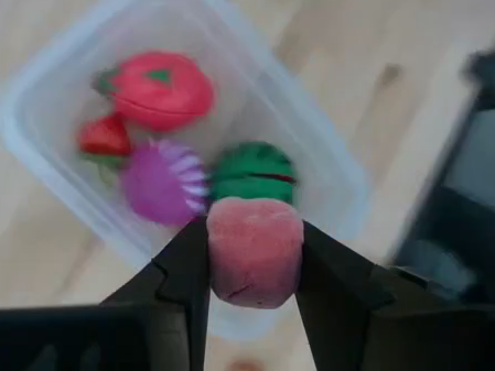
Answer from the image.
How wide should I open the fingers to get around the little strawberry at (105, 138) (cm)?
3.3 centimeters
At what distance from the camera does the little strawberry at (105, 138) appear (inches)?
8.8 inches
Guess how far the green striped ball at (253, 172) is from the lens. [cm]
22.1 centimeters
